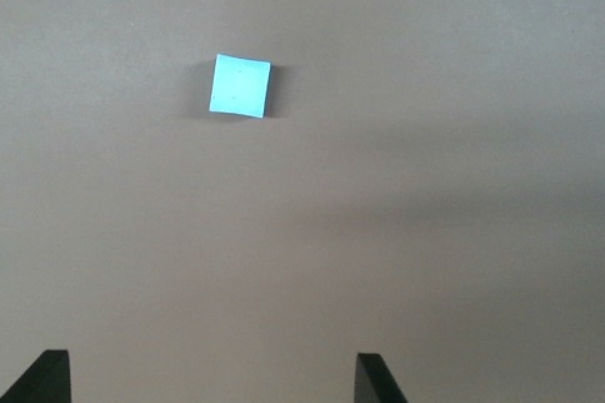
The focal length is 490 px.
**From this vantage point, how far off is the blue block?**
52.7 cm.

**For my lab report, what is the width of the blue block?**
5.9 cm.

